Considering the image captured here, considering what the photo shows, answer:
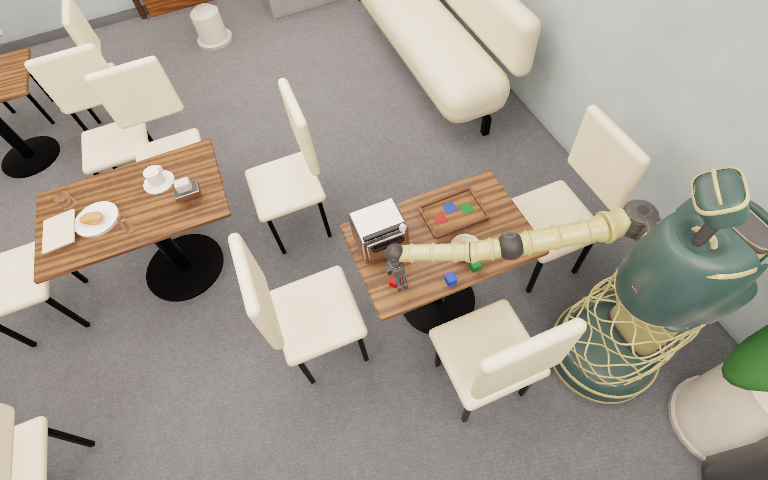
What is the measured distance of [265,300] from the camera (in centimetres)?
203.7

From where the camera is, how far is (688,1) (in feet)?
7.233

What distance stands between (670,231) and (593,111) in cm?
90.0

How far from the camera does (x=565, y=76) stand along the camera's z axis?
3256 millimetres

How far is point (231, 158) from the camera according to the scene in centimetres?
378.1

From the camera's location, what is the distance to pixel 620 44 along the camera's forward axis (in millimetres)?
2688

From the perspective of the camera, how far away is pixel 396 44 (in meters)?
3.836

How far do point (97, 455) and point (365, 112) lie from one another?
3.074 meters

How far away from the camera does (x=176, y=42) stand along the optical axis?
4762mm

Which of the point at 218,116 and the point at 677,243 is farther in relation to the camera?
the point at 218,116

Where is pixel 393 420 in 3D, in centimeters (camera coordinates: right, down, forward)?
(5.3, 101.4, 256.6)

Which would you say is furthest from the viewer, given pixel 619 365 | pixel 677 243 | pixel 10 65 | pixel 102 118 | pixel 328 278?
pixel 102 118

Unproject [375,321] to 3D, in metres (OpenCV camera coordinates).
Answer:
(-0.054, 0.517, 2.899)

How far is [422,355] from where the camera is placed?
9.046ft

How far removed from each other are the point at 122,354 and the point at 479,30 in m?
3.379

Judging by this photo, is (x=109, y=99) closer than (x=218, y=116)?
Yes

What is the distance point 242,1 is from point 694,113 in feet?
15.280

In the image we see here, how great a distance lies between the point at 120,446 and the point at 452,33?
3.594 m

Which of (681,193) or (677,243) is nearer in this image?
(677,243)

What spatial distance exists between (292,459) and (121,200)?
1750 mm

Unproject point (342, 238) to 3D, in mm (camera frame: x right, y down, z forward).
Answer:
(-297, -11, 3265)

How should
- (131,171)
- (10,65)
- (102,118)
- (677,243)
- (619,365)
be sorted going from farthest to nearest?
1. (102,118)
2. (10,65)
3. (131,171)
4. (619,365)
5. (677,243)

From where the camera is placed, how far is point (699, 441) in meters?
2.301
